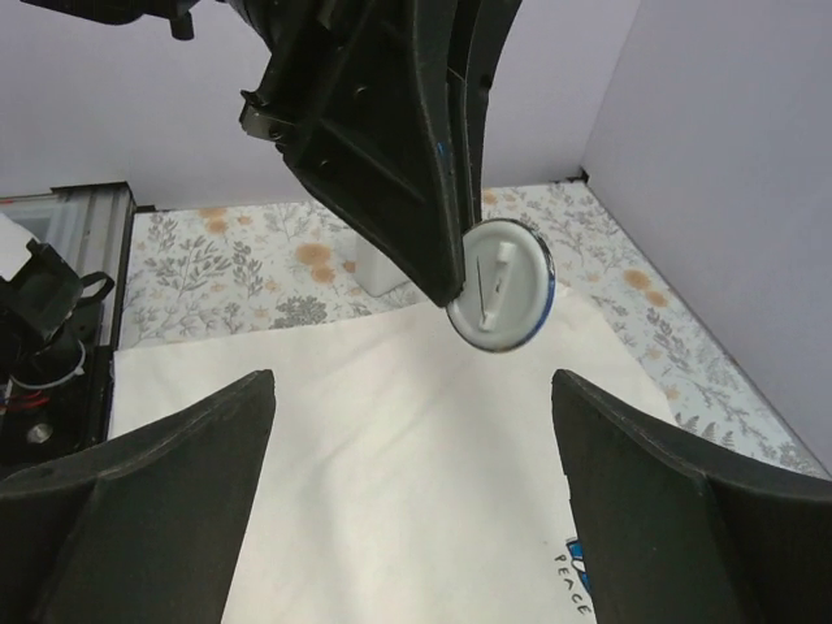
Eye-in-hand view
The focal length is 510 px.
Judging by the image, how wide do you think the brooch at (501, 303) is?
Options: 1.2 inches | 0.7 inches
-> 1.2 inches
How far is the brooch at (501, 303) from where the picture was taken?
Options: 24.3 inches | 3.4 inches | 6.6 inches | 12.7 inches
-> 6.6 inches
